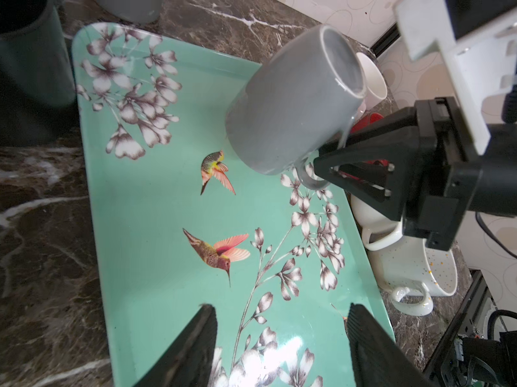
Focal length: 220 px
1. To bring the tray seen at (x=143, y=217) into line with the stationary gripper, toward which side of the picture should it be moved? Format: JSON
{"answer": "right"}
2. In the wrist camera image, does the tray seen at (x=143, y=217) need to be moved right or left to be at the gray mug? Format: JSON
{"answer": "right"}
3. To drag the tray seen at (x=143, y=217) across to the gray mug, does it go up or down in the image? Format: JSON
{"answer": "up"}
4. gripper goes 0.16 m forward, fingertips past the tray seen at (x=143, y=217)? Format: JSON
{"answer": true}
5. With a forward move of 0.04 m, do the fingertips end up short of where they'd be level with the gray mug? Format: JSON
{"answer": true}
